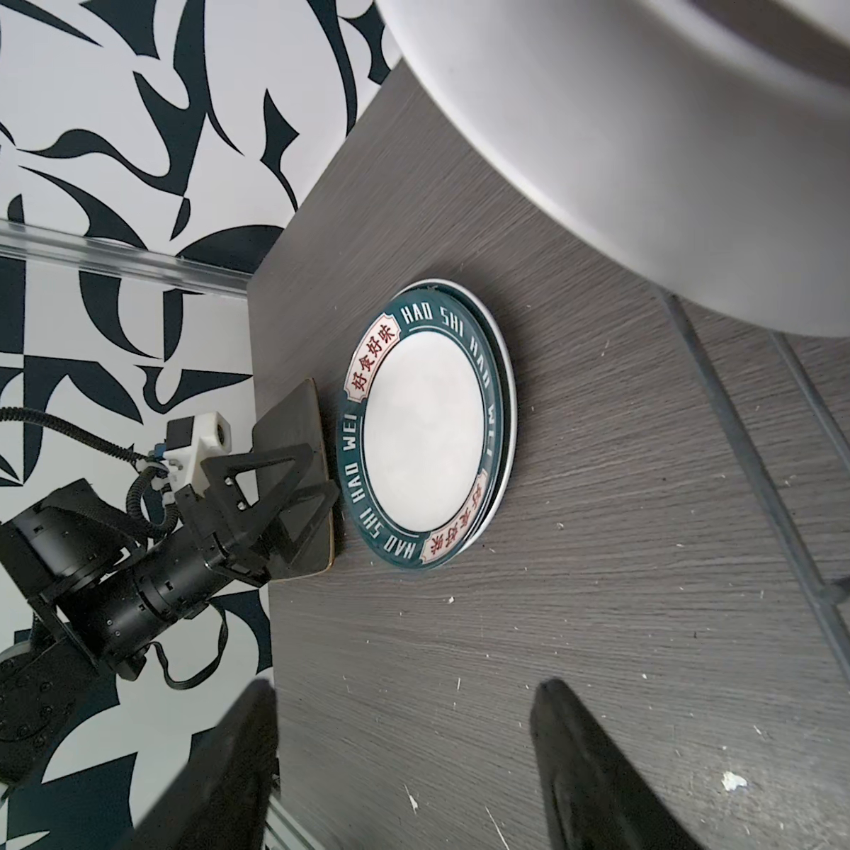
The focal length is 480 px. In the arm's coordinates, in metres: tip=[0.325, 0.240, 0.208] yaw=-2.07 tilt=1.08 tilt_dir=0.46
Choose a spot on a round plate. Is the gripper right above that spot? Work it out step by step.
Round plate: pixel (421, 452)
Going straight down, the gripper lands at: (783, 575)
Error right in the picture ≈ -0.234 m
Error up in the picture ≈ 0.053 m
Picture right, in the arm's axes = (cos(yaw), sin(yaw)) = (cos(-2.07), sin(-2.07)) = (-0.479, -0.878)
Picture up, in the arm's axes = (-sin(yaw), cos(yaw)) = (0.878, -0.479)
Move = error right × picture right + error up × picture up = -0.234 × (-0.479, -0.878) + 0.053 × (0.878, -0.479) = (0.159, 0.180) m
New position = tip + move = (0.325, 0.240) + (0.159, 0.180) = (0.484, 0.420) m
Length of the move = √(0.159² + 0.180²) = 0.240 m
Lined up (within 0.02 m)? 0.240 ≥ 0.02, so no
